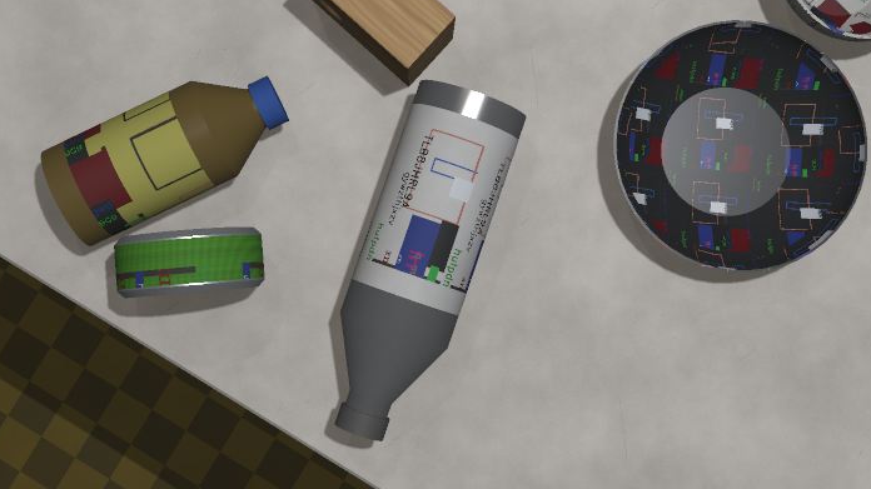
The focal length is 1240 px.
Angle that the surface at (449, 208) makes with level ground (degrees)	13 degrees
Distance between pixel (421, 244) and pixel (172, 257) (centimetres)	13.9 centimetres
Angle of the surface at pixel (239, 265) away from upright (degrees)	39 degrees
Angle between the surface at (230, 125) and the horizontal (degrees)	38 degrees
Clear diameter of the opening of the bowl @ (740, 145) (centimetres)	14.8 centimetres
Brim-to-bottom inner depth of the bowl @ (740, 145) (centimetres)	3.6 centimetres
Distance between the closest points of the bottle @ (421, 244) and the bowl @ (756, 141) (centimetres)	5.3 centimetres
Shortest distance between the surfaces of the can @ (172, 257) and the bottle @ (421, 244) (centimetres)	4.8 centimetres
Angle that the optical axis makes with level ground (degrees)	88 degrees
